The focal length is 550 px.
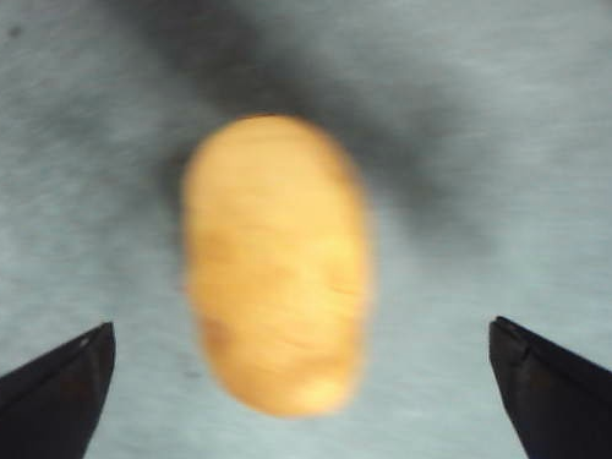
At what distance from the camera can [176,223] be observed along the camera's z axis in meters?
0.21

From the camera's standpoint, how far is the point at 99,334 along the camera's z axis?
0.12 meters

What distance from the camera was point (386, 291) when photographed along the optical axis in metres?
0.21

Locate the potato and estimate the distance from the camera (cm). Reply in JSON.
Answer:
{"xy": [277, 263], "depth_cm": 15.5}

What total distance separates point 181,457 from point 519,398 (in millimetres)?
147

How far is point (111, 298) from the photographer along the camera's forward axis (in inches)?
8.38

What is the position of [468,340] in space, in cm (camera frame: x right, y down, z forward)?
(6.1, 4.2, 21.0)

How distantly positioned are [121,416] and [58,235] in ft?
0.24

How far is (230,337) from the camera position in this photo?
16.1 cm

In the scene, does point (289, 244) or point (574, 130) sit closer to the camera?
point (289, 244)

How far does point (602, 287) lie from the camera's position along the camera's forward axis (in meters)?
0.21

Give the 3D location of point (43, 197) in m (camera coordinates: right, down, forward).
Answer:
(-0.099, -0.012, 0.211)

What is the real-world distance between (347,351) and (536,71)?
0.12 meters

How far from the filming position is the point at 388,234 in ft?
0.68

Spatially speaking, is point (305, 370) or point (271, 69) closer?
point (305, 370)

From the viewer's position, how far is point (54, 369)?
0.10 metres
